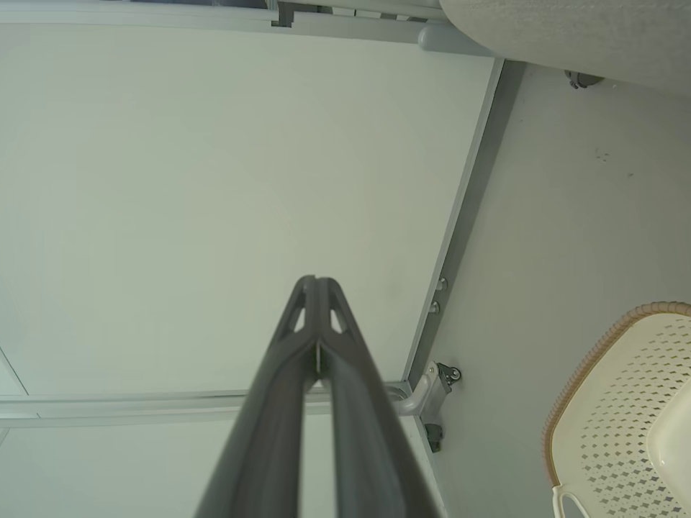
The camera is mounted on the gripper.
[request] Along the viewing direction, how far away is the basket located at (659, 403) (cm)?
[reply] 45.1 centimetres
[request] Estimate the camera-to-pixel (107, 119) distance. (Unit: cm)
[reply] 61.7 centimetres
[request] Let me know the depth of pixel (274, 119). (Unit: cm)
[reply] 67.6 centimetres
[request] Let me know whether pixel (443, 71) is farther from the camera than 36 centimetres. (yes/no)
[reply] Yes
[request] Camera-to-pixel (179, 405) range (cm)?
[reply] 98.7 centimetres
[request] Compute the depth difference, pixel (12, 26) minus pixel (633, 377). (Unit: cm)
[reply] 8.5 centimetres
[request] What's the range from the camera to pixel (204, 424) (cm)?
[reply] 91.7 centimetres
